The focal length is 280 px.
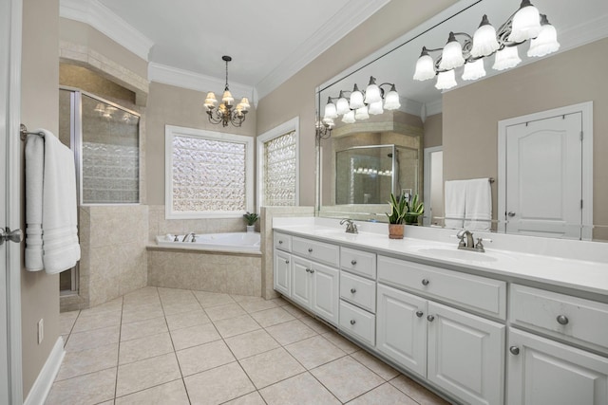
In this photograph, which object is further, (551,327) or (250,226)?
(250,226)

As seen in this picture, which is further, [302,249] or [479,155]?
[302,249]

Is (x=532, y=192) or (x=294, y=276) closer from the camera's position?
(x=532, y=192)

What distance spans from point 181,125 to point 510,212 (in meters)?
4.01

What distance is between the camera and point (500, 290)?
3.79 feet

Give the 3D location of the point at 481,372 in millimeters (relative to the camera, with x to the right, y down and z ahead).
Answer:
(774, 743, 1208)

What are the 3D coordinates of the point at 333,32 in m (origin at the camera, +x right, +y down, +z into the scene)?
(0.32, -1.79, 2.91)

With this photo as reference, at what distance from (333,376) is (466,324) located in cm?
86

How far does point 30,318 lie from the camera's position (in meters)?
1.38

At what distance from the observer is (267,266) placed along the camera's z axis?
2963 mm

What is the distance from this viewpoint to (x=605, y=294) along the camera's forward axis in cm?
90

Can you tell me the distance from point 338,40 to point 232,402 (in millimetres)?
3220

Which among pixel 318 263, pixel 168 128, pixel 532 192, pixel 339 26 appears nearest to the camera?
pixel 532 192

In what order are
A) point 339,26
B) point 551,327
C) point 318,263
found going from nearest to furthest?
1. point 551,327
2. point 318,263
3. point 339,26

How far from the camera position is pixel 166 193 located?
3900 mm

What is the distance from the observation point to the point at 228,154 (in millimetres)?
4438

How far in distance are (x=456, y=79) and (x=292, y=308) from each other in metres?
2.36

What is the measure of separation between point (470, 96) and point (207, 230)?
369 cm

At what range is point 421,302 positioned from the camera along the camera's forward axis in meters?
1.46

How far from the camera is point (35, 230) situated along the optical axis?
1.33 m

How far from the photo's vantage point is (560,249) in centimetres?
139

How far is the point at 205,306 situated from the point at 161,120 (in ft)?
8.71

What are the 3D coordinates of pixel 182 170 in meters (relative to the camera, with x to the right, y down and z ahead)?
(-1.80, -0.48, 4.10)
